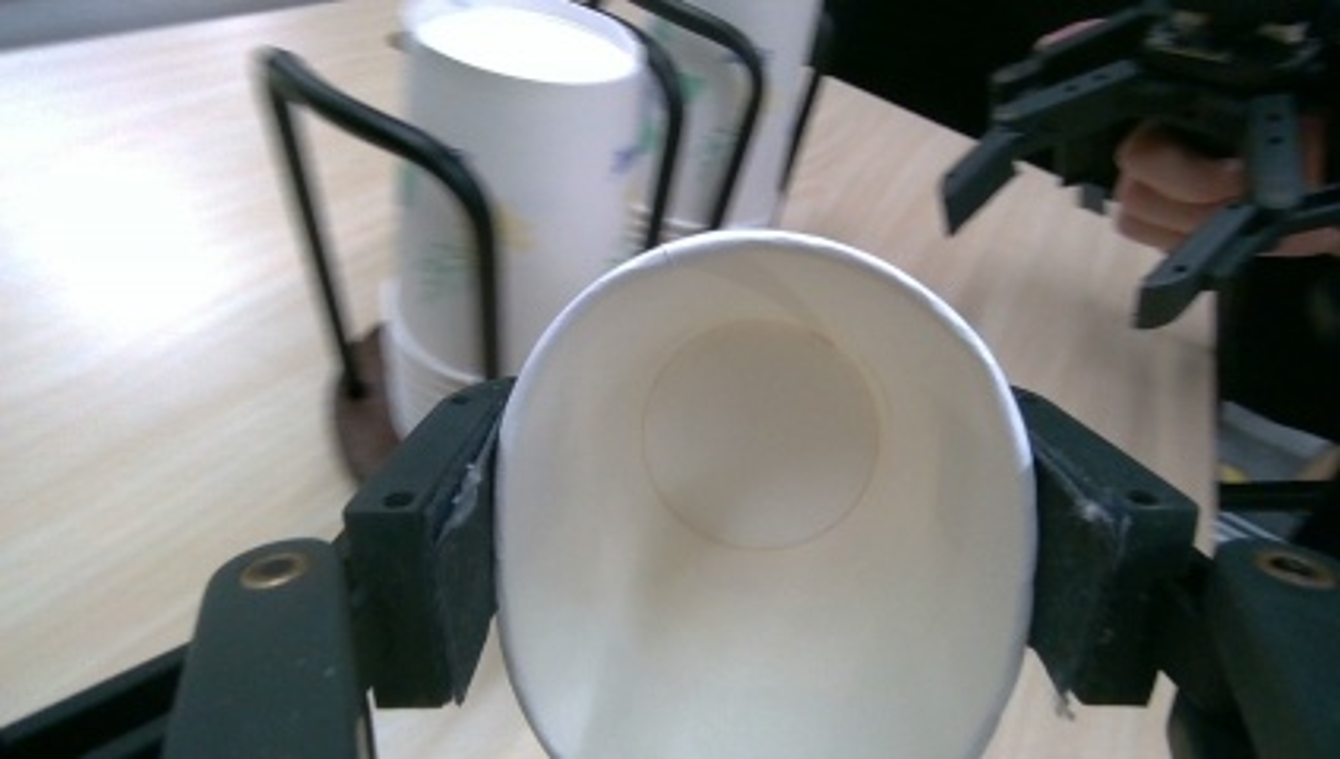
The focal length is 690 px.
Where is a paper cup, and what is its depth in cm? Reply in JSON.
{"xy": [769, 542], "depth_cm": 11.7}
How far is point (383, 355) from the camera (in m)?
0.24
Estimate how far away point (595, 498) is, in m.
0.10
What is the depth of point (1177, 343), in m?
0.39
